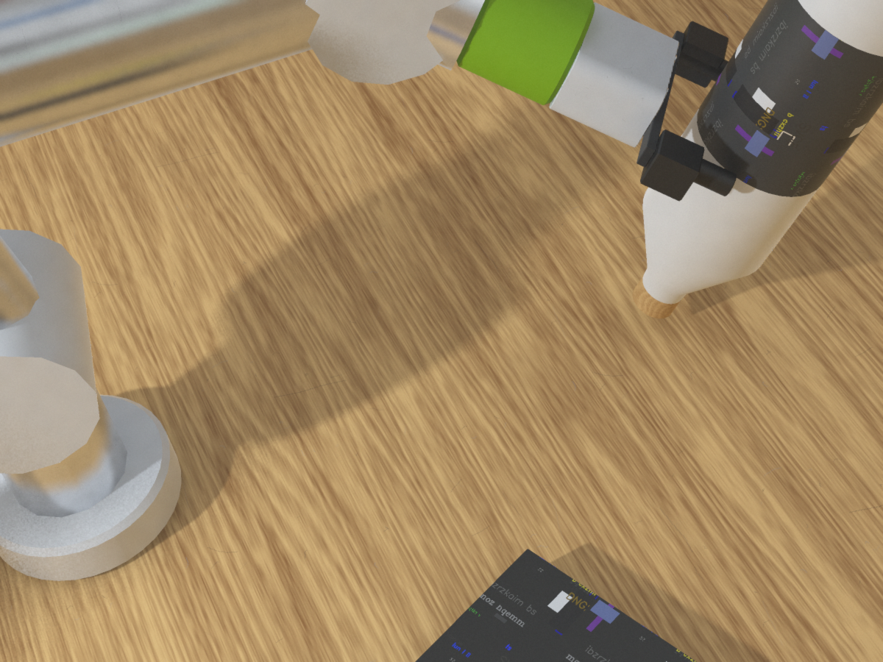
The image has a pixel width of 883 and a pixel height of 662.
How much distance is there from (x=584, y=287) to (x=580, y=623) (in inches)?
11.49

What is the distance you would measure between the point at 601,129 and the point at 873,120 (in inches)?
12.91

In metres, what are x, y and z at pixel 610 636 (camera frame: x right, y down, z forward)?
(0.097, 0.175, 0.987)

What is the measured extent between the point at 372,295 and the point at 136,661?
1.051ft

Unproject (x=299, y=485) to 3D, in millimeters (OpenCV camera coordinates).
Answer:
(-93, 102, 1131)

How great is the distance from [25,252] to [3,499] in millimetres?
181

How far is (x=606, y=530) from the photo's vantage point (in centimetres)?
106.8

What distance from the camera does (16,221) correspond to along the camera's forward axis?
4.449 feet

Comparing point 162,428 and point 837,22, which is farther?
point 162,428

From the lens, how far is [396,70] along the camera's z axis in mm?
1023

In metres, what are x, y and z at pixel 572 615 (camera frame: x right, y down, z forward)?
(0.076, 0.165, 1.001)

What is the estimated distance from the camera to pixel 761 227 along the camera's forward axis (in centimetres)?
104.8

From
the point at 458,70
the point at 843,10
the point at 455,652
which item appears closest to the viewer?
the point at 843,10

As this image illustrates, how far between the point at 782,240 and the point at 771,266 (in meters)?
0.026

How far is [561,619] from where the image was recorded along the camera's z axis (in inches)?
39.37

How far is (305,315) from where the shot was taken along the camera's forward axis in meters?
1.235

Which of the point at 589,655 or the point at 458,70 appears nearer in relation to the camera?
the point at 589,655

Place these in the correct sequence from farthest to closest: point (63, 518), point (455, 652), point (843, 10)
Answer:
point (63, 518) → point (455, 652) → point (843, 10)

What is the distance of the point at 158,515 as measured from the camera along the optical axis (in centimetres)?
111.2

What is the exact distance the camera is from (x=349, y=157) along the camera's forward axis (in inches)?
52.80

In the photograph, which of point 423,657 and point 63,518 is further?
point 63,518

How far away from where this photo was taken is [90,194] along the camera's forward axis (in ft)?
4.471

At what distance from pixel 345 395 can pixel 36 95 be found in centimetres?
34.6
